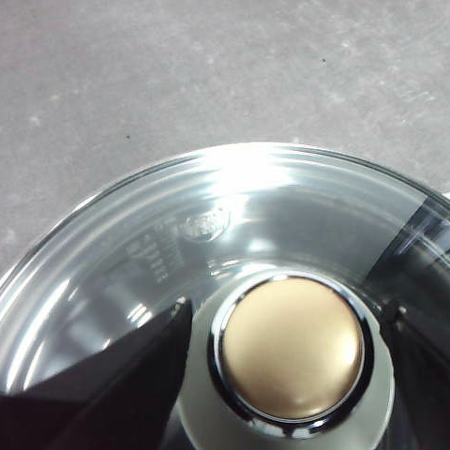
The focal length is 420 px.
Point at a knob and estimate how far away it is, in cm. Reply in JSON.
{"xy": [291, 350], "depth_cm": 11.5}
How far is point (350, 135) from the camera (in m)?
0.417
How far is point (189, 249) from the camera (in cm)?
22.9
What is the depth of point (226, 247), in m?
0.237
